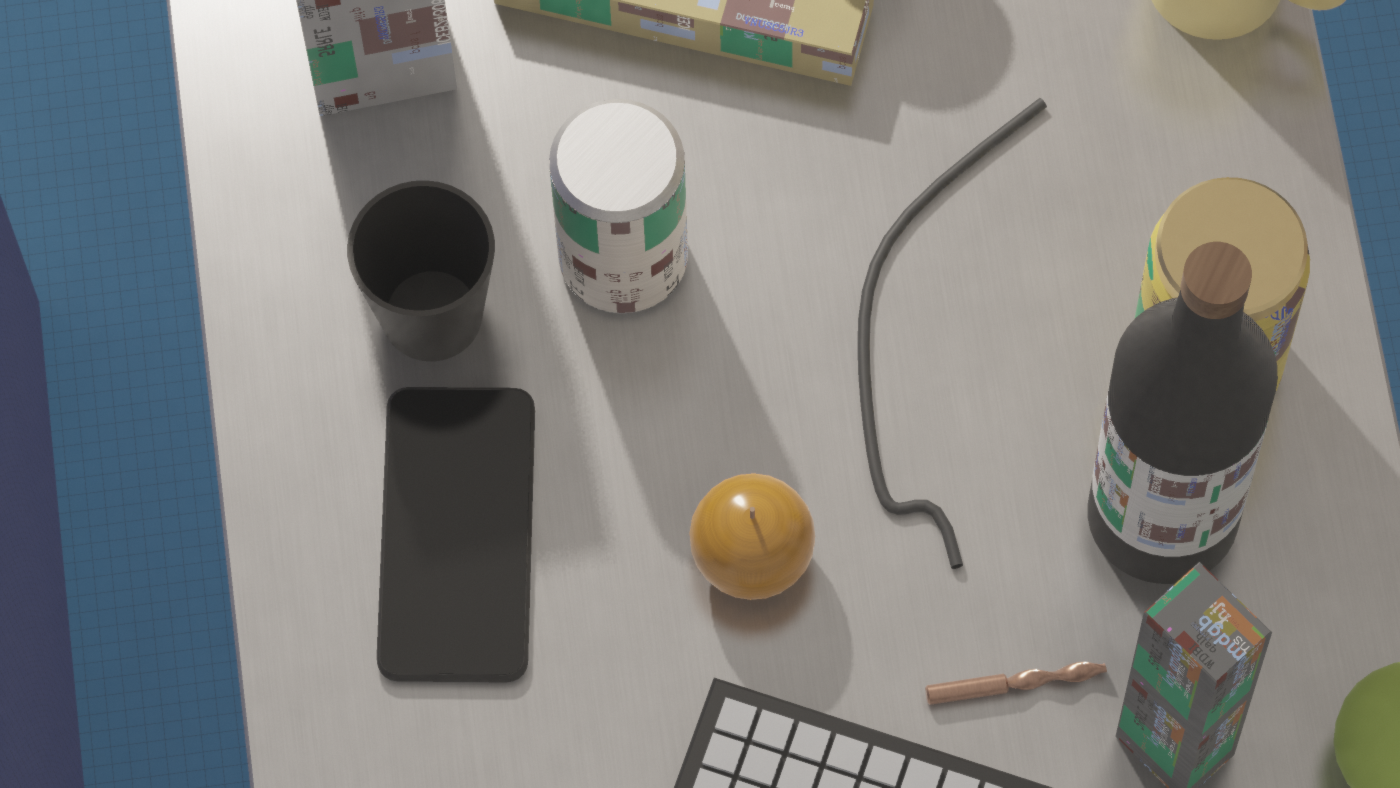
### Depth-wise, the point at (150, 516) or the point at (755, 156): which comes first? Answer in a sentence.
Of the point at (150, 516) and the point at (755, 156), the shallower in depth is the point at (755, 156).

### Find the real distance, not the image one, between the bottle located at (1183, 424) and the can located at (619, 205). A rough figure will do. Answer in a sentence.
The can located at (619, 205) lies at a distance from the bottle located at (1183, 424) of about 31 centimetres.

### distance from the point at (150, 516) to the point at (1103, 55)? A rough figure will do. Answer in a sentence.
The straight-line distance between the point at (150, 516) and the point at (1103, 55) is 95 centimetres.

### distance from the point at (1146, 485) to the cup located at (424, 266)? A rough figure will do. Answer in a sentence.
The Euclidean distance from the point at (1146, 485) to the cup located at (424, 266) measures 40 centimetres.

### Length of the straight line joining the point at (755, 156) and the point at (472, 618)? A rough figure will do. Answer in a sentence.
The Euclidean distance from the point at (755, 156) to the point at (472, 618) measures 29 centimetres.

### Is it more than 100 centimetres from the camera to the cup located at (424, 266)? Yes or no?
yes

